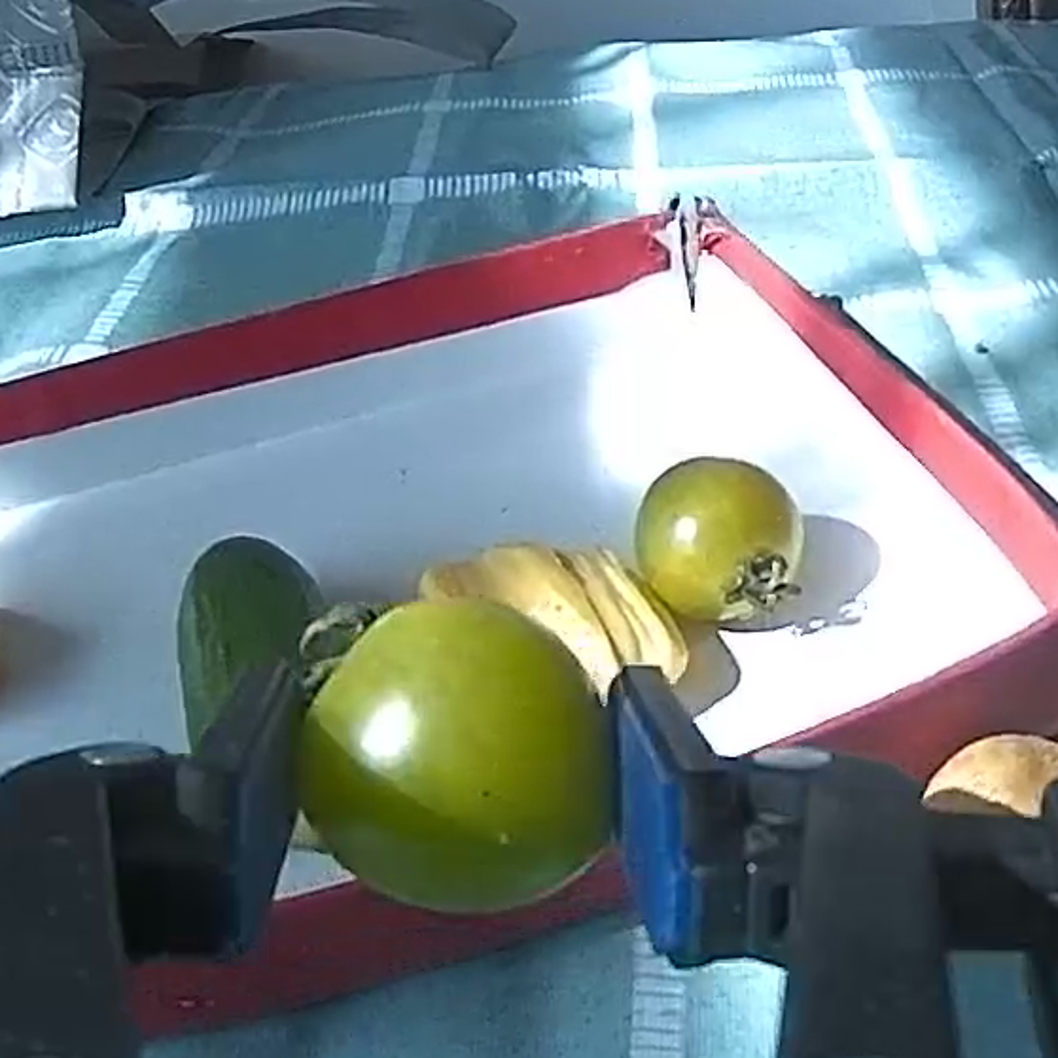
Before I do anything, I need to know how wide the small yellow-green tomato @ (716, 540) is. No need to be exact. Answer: 4 centimeters
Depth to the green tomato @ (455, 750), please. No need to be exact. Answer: 13 centimeters
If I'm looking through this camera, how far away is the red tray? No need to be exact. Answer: 30 centimeters
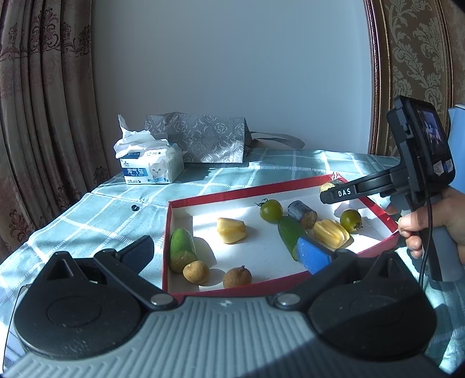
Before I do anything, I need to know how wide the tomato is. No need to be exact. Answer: 3 centimeters
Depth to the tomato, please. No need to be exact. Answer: 31 centimeters
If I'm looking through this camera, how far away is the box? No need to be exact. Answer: 36 centimeters
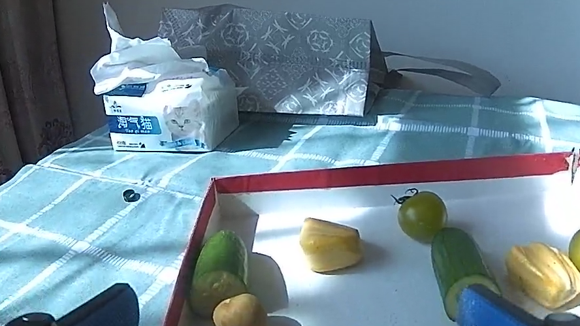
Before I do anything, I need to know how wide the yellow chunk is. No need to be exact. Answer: 4 centimeters
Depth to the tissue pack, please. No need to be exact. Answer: 51 centimeters
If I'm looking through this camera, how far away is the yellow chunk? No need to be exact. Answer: 31 centimeters
